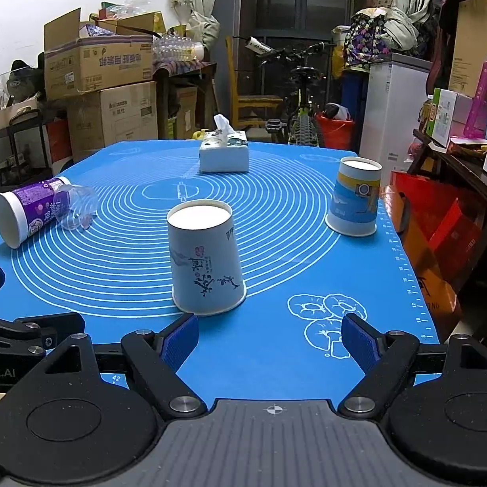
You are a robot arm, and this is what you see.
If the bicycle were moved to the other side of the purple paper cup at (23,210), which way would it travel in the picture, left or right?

Left

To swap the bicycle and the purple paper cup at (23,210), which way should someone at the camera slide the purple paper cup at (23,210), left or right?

Right

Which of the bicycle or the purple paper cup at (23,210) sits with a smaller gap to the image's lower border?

The purple paper cup

